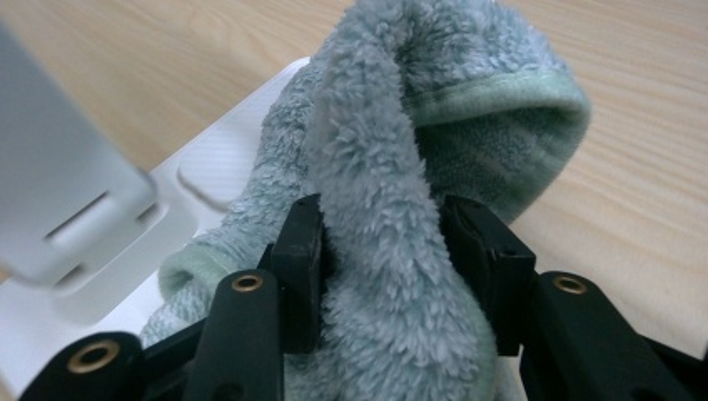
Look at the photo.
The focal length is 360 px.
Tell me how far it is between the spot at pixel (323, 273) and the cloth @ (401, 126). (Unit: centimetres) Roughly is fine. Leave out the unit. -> 4
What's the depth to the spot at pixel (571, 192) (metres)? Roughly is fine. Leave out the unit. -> 0.15
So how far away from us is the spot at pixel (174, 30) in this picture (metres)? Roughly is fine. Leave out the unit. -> 0.24
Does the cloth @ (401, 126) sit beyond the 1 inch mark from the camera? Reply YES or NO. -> YES
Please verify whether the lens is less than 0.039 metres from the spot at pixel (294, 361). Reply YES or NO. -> NO
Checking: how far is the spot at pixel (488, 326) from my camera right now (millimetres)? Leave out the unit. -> 71
